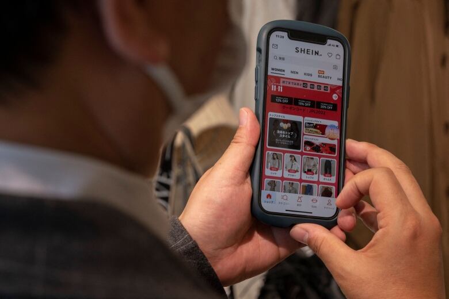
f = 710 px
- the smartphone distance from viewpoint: 21.2in
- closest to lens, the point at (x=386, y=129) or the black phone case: the black phone case
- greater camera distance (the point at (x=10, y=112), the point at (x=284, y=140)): the point at (x=284, y=140)
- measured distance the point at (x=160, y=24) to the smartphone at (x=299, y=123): 8.1in
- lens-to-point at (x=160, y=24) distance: 14.0in
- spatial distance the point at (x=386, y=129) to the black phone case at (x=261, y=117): 8.1in
